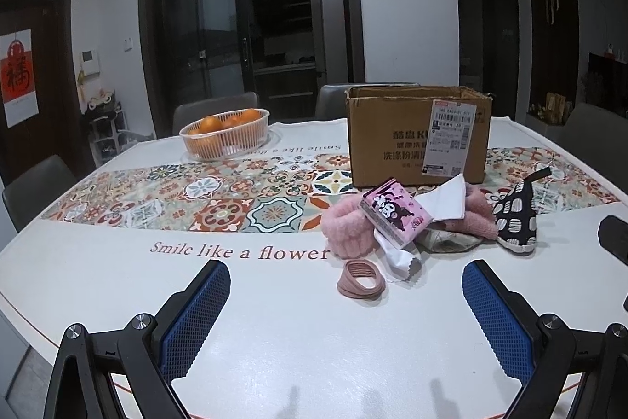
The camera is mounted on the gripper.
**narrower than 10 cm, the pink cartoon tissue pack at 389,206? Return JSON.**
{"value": true}

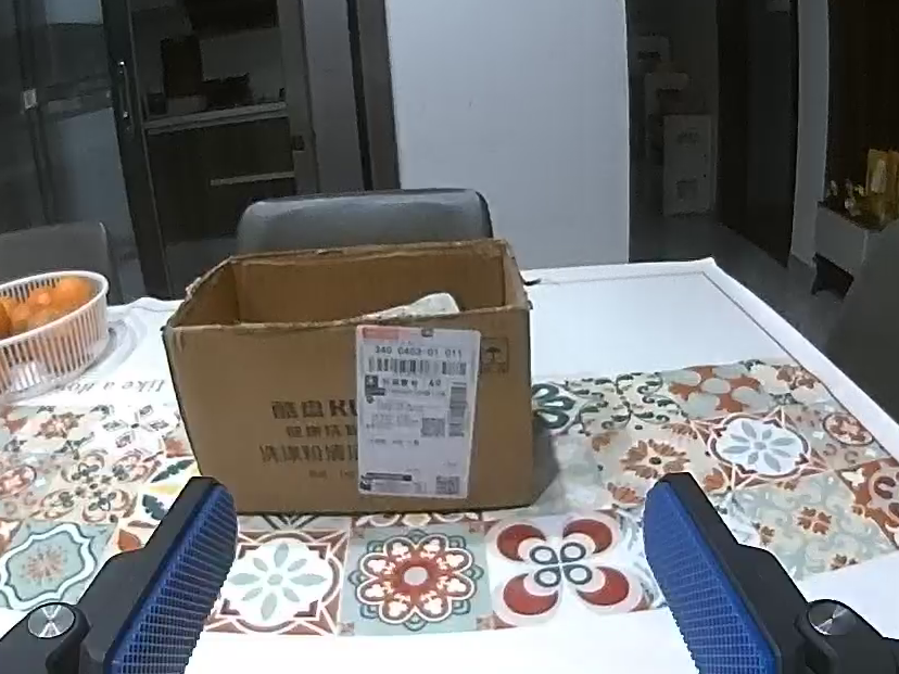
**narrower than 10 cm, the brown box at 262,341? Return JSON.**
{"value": false}

